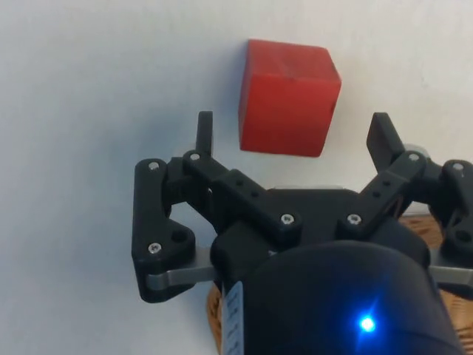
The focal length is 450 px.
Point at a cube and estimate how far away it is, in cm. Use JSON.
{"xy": [289, 98], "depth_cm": 23.7}
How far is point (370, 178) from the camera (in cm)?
33.3
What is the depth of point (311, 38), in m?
0.27
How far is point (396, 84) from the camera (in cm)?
28.7
